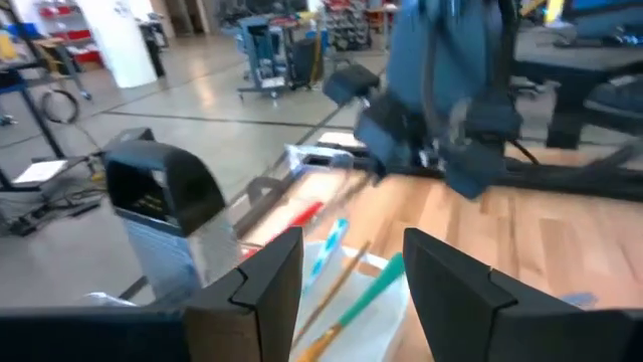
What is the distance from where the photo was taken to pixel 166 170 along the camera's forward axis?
0.881ft

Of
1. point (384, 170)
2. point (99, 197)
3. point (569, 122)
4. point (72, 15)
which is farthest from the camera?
point (72, 15)

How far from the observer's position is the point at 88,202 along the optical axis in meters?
2.426

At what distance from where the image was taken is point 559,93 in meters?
0.780

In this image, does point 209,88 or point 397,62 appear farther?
point 209,88

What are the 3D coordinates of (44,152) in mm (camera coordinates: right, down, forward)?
(-2768, -312, 3183)

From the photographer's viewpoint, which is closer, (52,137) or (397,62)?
(397,62)

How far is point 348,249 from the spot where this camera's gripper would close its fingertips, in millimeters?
276

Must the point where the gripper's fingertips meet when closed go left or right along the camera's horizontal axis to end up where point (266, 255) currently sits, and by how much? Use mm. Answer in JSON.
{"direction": "left", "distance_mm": 25}

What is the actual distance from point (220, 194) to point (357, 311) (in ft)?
0.593

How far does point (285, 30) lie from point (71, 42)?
373.4cm

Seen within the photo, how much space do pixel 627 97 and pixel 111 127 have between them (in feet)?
14.891

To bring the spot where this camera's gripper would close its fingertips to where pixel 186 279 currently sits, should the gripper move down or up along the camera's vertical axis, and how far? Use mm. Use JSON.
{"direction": "down", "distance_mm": 76}

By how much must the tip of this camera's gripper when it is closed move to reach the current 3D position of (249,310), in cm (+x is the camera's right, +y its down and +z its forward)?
(-2.3, 0.3, -5.2)

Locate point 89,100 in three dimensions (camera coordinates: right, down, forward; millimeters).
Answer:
(-3695, -1321, 5072)

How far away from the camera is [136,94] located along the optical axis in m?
5.076

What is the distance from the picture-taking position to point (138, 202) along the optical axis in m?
0.322

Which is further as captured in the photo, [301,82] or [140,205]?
[301,82]

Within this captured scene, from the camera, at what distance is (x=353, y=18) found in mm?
5079

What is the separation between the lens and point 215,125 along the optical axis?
3589 millimetres

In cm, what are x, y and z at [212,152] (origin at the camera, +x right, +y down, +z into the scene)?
(-103.4, -29.2, 300.3)

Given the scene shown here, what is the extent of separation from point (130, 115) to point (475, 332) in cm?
498.3

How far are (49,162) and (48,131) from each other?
0.972ft

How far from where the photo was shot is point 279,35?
4185 mm

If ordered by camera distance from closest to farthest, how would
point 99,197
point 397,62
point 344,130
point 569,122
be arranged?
point 397,62 → point 569,122 → point 99,197 → point 344,130

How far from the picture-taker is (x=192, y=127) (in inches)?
141.91

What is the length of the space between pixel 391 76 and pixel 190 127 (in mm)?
3769
